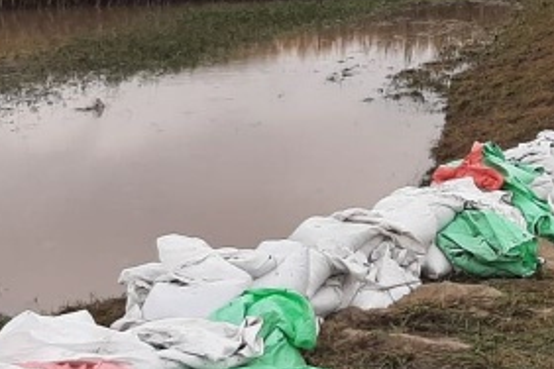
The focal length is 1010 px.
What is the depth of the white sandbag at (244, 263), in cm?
381.1
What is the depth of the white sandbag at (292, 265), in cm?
381.2
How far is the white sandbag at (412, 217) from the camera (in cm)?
435.5
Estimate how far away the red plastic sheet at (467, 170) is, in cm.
484.8
